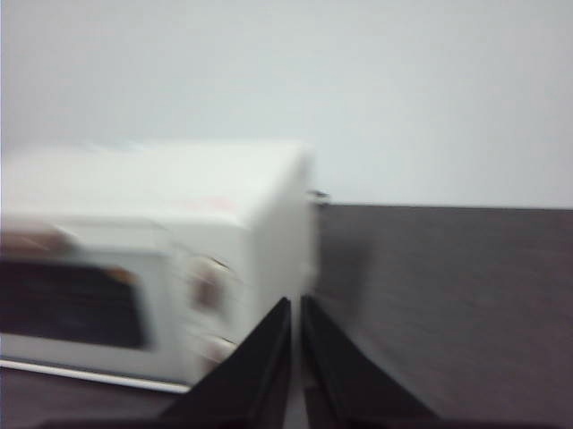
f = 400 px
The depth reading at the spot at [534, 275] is 53 centimeters.
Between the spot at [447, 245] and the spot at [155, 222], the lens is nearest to the spot at [155, 222].
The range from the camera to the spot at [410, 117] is 68 centimeters.
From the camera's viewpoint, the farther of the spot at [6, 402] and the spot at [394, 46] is the spot at [394, 46].
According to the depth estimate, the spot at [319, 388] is 9 centimeters from the camera.
